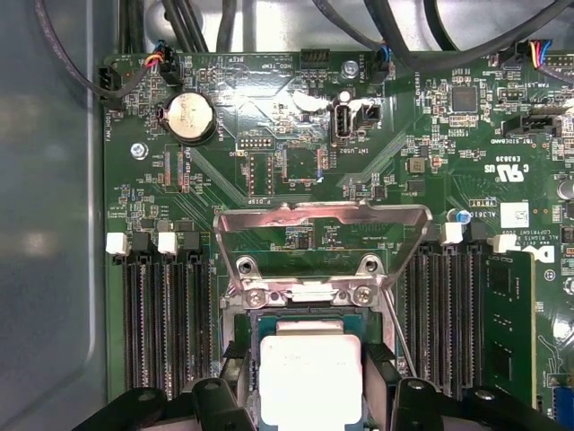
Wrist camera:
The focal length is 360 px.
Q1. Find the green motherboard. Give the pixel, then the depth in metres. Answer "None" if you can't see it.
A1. 269,135, 0.160 m

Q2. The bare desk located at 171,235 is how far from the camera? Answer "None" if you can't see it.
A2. None

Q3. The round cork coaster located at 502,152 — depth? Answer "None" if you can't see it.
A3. None

